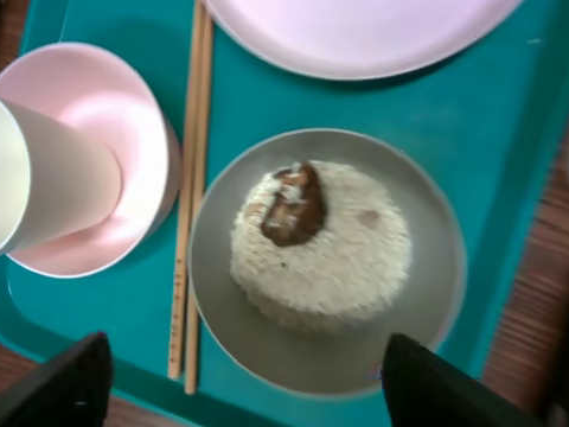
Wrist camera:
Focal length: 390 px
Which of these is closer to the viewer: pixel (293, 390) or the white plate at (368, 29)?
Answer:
pixel (293, 390)
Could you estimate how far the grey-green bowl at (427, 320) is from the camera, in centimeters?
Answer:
around 18.1 cm
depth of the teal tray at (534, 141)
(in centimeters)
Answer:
around 19.9 cm
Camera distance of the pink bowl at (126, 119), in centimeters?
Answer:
around 22.0 cm
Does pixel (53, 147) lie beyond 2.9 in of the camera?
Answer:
yes
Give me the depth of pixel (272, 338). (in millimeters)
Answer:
around 202 mm
